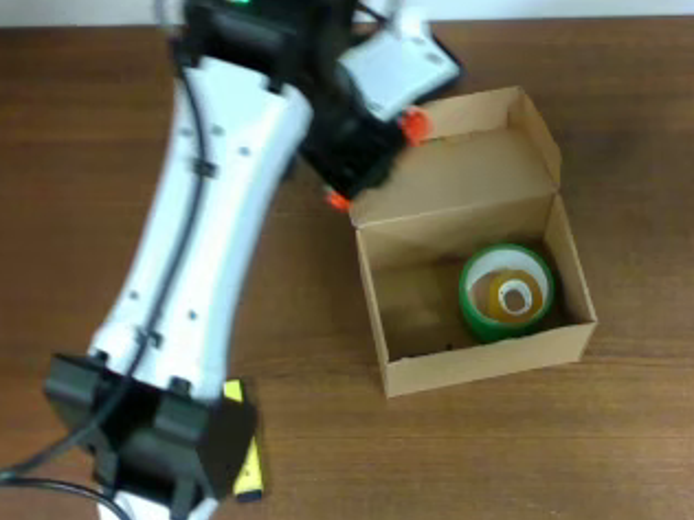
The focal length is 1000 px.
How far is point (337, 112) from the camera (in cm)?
65.1
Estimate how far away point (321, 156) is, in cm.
71.0
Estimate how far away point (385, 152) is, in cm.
69.8
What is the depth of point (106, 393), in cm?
59.1
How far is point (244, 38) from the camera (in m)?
0.535
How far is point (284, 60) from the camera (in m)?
0.532
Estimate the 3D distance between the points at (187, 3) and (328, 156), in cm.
17.5
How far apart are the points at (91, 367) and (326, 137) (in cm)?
23.5
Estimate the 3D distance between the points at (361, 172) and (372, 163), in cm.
1.0
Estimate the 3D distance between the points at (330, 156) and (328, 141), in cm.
2.8
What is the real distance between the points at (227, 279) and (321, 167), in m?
0.187
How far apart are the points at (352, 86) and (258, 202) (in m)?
0.143
